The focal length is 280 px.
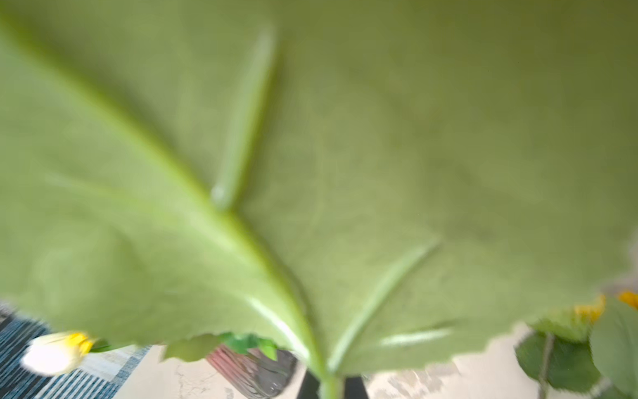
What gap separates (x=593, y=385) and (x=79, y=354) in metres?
0.51

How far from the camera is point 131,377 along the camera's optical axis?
2.147 feet

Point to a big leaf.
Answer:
[326,133]

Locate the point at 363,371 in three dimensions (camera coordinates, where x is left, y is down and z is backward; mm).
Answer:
(-11, 38, -65)

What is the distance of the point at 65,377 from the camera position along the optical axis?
639 mm

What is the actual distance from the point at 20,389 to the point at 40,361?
0.53 meters

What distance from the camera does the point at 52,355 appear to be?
26.5 cm

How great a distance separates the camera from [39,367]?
265 mm

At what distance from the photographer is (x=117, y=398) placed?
632 mm

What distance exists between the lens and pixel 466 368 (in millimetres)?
336

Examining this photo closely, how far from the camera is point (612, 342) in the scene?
0.841ft

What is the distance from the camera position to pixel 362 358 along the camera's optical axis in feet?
0.21

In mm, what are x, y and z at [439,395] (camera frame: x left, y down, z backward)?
(-149, 226, -332)
